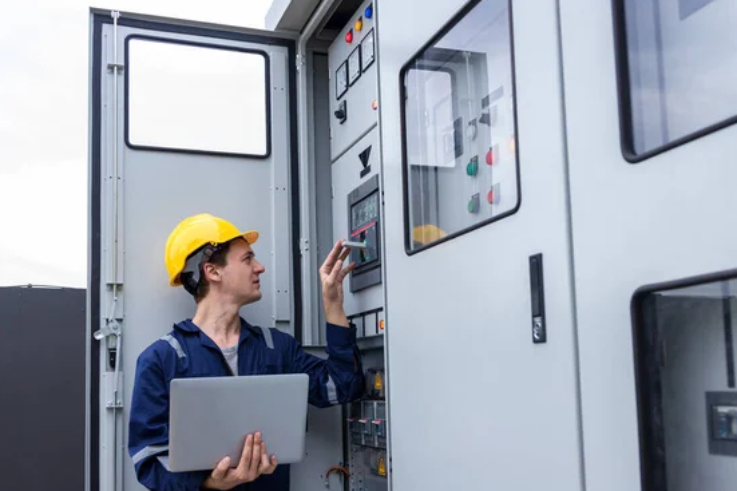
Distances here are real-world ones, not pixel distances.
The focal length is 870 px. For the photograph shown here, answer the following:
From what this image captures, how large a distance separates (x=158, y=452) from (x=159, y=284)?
2.18ft

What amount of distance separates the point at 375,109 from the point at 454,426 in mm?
1246

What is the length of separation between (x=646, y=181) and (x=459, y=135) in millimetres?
775

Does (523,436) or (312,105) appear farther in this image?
(312,105)

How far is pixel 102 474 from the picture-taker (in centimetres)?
293

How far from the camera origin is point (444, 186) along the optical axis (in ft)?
6.77

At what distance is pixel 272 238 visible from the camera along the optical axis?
3.23 meters

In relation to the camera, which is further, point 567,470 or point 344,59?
point 344,59

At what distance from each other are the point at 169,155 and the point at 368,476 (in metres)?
1.34

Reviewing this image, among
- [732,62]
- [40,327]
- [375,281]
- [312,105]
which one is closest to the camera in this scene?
[732,62]

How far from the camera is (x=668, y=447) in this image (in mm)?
1296

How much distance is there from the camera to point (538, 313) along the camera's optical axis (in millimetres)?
1551

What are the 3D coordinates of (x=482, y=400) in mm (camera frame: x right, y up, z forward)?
(229, -313, 1757)

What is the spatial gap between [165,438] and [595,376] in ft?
5.55

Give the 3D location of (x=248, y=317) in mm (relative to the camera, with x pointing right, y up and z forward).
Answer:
(-437, -262, 3172)

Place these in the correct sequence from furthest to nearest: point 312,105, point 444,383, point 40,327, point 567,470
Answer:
point 40,327
point 312,105
point 444,383
point 567,470

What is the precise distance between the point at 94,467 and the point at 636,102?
2314mm

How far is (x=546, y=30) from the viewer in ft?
5.09

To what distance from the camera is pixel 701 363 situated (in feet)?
4.17

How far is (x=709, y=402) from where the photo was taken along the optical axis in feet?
4.14

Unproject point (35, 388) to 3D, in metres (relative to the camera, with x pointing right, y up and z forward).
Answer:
(-1.99, -0.86, 5.24)

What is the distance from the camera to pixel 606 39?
1395 mm

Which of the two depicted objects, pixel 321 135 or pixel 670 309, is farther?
pixel 321 135
